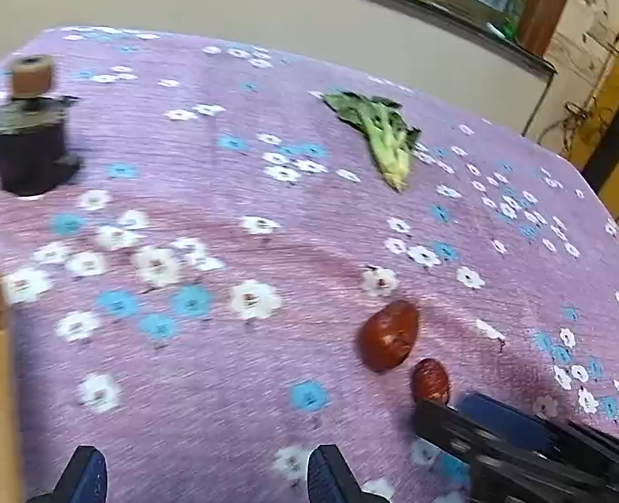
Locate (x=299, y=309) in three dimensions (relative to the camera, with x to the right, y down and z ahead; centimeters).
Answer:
(-0.6, 3.3, 25.5)

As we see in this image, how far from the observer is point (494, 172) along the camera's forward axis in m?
0.547

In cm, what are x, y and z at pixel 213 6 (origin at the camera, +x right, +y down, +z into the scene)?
(-22.0, -69.1, 110.3)

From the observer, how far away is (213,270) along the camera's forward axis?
249mm

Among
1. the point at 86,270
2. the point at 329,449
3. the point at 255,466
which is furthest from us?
the point at 86,270

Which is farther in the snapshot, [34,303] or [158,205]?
[158,205]

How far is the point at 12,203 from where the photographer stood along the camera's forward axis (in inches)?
9.76

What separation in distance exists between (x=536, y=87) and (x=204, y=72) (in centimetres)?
127.3

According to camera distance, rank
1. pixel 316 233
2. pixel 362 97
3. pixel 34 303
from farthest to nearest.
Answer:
pixel 362 97
pixel 316 233
pixel 34 303

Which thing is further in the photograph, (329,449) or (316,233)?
(316,233)

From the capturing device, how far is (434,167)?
0.483 metres

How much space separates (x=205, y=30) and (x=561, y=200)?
100.0 cm

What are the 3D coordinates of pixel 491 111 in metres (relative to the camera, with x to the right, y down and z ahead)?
(0.624, -0.484, 1.377)

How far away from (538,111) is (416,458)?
4.997ft

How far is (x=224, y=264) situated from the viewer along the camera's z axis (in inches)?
10.17

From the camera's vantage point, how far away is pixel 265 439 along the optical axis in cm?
19.7

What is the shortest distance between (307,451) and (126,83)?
409 mm

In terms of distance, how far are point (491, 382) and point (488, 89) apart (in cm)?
131.2

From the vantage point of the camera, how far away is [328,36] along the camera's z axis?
1.199 m

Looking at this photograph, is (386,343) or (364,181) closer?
(386,343)

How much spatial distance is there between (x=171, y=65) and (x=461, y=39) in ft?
3.471

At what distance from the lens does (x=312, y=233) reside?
32.2 centimetres

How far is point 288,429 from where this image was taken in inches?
8.06
